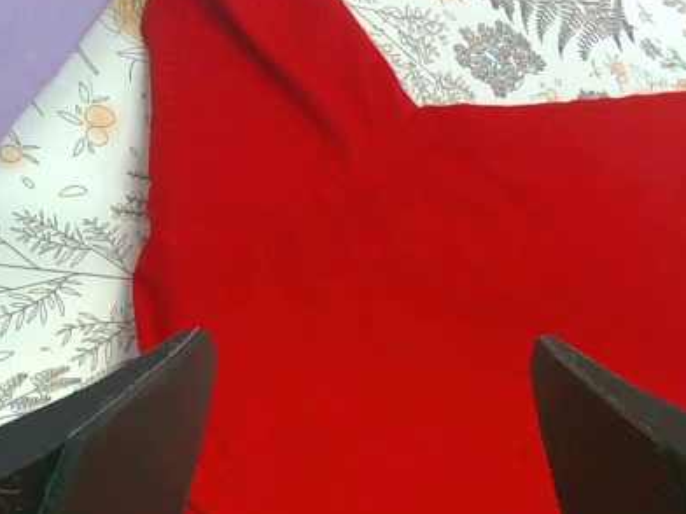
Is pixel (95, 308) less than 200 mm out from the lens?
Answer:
Nope.
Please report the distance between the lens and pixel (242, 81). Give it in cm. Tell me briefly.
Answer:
The depth of pixel (242, 81) is 35.0 cm.
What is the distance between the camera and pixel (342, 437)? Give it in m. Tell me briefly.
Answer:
Measured from the camera, pixel (342, 437) is 0.324 m away.
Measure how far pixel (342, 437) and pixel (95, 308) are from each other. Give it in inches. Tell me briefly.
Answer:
From pixel (342, 437) to pixel (95, 308) it is 5.0 in.
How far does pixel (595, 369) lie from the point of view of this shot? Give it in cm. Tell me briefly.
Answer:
Pixel (595, 369) is at a depth of 11.6 cm.
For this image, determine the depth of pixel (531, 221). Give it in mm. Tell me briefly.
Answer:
The distance between the lens and pixel (531, 221) is 414 mm.
